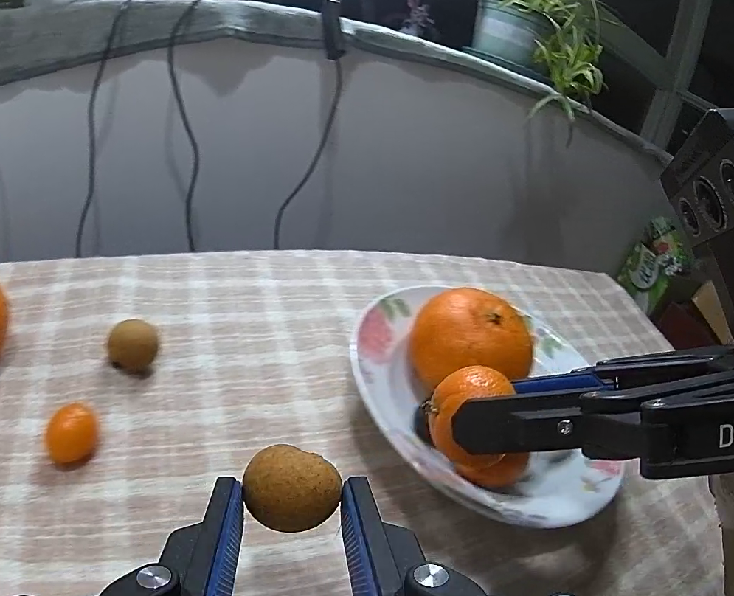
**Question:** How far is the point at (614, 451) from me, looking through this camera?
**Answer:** 10.9 cm

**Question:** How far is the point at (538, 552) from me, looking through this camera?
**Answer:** 19.3 cm

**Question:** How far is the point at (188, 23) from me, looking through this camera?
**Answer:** 35.8 cm

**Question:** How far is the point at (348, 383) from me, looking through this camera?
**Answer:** 25.8 cm

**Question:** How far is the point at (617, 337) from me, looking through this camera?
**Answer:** 42.4 cm

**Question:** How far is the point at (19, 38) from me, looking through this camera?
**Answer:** 28.6 cm

